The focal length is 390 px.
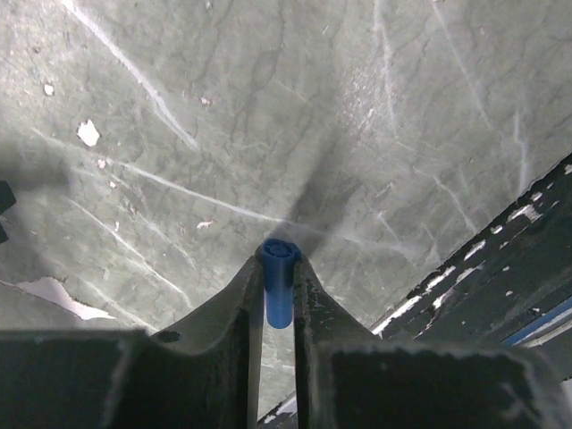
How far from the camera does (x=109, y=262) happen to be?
15.1 cm

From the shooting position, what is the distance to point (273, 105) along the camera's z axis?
113 mm

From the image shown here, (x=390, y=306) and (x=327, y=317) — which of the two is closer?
(x=327, y=317)

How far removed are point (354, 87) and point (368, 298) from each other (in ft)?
0.301

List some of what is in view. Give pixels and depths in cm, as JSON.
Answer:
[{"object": "small blue marker cap", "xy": [280, 286], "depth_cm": 13.9}]

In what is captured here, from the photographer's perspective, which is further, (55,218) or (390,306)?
(390,306)

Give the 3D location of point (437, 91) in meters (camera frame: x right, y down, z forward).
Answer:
(0.044, -0.035, 0.110)

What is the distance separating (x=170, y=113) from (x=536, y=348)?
0.190 m

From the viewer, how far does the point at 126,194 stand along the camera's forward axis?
13.2cm

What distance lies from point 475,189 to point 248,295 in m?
0.086

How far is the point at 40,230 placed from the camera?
14.2cm

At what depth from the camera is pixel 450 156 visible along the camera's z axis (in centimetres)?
12.3

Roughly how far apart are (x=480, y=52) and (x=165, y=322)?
158 millimetres

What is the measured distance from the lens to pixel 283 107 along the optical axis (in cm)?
11.3

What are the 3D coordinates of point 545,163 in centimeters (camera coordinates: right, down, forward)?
(8.5, -1.7, 12.3)

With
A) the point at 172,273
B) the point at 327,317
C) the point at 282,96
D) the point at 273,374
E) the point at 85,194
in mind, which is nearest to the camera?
the point at 327,317

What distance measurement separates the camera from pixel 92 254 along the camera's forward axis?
0.149 m

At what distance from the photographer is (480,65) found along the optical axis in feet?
0.345
